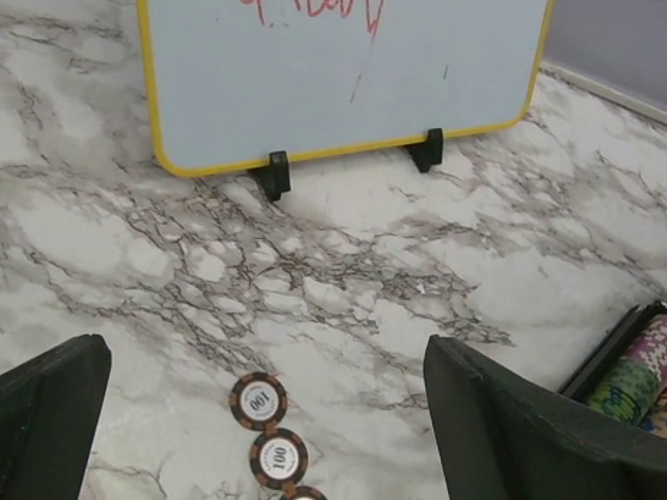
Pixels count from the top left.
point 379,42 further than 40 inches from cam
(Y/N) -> N
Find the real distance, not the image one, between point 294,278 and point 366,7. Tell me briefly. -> roughly 8.1 inches
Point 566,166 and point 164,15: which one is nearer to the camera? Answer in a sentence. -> The nearer one is point 164,15.
